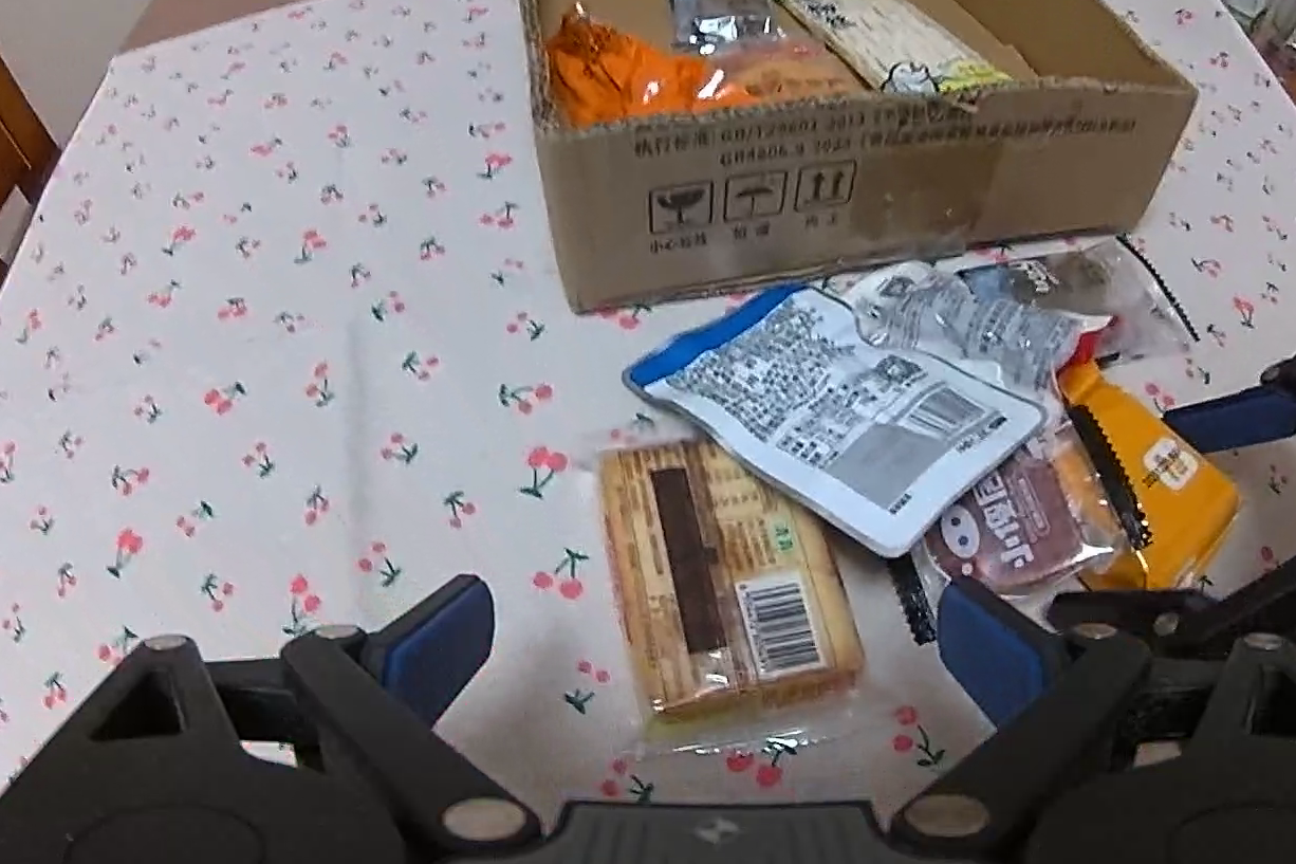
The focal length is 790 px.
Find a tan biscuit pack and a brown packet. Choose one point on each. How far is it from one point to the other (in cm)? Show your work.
Tan biscuit pack: at (725, 590), depth ≈ 19.3 cm
Brown packet: at (1011, 536), depth ≈ 20.3 cm
Difference in the image plane ≈ 7.9 cm
Depth difference = 20.3 − 19.3 = 1.0 cm
Total distance = √(difference in the image plane² + depth difference²) = √(7.9² + 1.0²) = 8.0 cm
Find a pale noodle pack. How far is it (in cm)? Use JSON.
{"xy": [885, 29], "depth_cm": 34.7}
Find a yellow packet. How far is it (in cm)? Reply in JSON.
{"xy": [1160, 484], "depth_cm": 20.7}
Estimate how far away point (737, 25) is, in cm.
33.8
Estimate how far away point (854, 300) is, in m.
0.276
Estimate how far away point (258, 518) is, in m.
0.213
